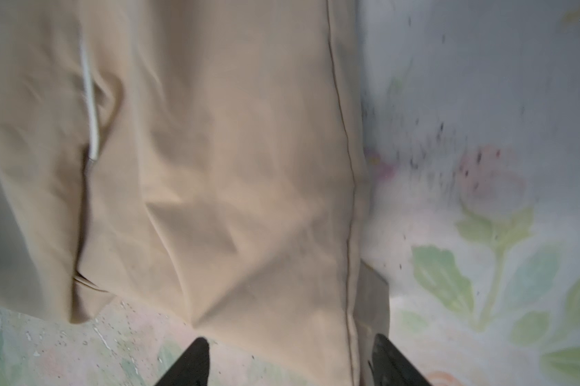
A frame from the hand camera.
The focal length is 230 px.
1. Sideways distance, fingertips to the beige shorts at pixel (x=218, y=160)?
4.3 centimeters to the left
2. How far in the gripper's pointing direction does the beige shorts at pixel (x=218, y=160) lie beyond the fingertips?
9.3 centimeters
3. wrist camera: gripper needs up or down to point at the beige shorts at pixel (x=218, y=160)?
Up
